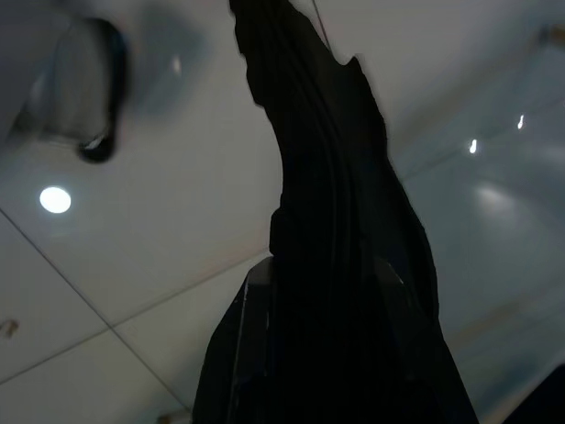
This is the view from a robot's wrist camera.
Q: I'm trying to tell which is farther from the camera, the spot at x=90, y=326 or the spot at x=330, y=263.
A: spot at x=90, y=326
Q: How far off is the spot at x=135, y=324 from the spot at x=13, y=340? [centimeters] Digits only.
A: 20.6
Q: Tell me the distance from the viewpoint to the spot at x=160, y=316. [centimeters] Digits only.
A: 72.6
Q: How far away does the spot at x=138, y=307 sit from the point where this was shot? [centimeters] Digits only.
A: 69.5
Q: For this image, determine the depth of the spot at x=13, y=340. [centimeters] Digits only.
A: 67.2
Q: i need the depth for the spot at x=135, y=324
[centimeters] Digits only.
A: 72.2
